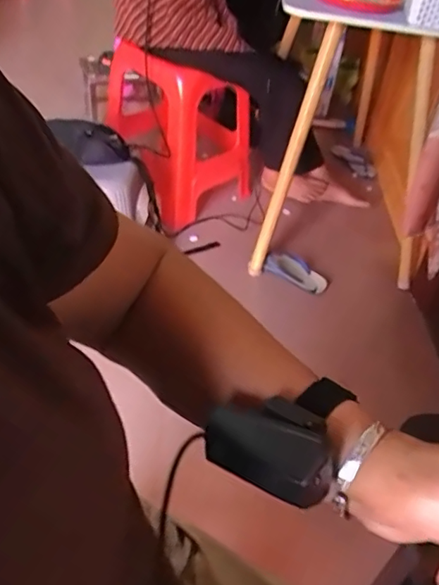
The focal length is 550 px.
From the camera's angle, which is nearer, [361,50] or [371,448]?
[371,448]

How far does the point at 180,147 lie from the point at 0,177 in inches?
55.93

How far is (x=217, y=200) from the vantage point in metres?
1.866

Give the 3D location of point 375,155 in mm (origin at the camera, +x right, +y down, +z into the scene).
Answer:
(636, -555, 2189)

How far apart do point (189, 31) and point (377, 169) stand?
1.156 meters

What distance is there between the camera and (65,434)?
0.221 metres

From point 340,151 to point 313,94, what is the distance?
38.80 inches

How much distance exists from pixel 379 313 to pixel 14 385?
5.447 ft

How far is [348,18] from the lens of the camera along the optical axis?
1157 millimetres

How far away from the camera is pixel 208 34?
4.582ft

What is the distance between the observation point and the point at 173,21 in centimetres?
139.6

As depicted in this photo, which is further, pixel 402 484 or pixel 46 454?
pixel 402 484

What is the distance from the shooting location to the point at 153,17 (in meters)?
1.376

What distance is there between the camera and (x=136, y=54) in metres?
1.682

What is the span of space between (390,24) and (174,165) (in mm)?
691

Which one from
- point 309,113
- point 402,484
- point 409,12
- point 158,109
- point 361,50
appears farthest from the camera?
point 361,50

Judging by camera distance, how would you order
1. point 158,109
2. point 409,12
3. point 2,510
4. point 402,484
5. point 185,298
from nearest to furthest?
1. point 2,510
2. point 402,484
3. point 185,298
4. point 409,12
5. point 158,109

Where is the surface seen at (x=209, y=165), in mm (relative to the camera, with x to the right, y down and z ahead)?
(-31, -427, 1850)

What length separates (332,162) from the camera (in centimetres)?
224.7

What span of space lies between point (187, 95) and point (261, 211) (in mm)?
430

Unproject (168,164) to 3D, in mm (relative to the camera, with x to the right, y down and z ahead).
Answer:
(-145, -372, 1614)

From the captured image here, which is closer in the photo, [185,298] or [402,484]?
[402,484]

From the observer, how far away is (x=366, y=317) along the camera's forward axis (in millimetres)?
1794
